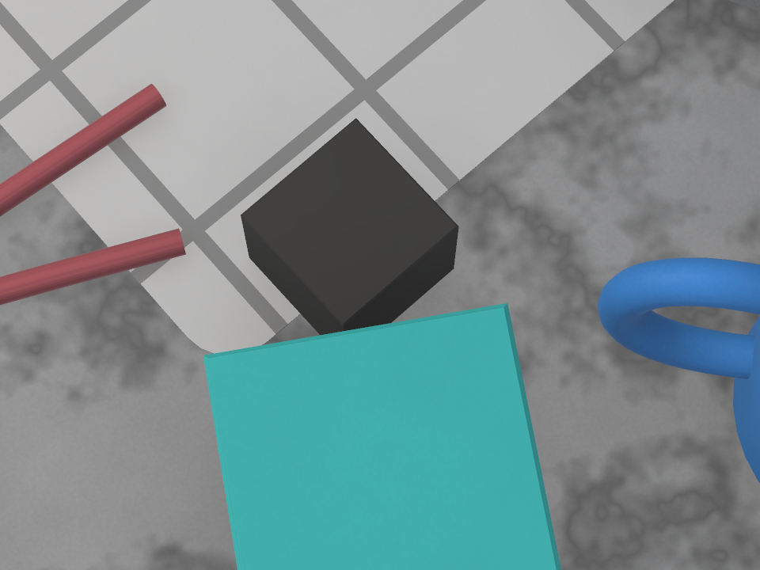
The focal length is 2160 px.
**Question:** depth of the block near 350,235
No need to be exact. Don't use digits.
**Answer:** Forty-eight centimetres.

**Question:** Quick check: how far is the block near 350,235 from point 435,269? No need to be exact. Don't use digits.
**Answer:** Three centimetres.

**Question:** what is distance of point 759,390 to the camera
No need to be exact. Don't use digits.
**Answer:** Forty-seven centimetres.

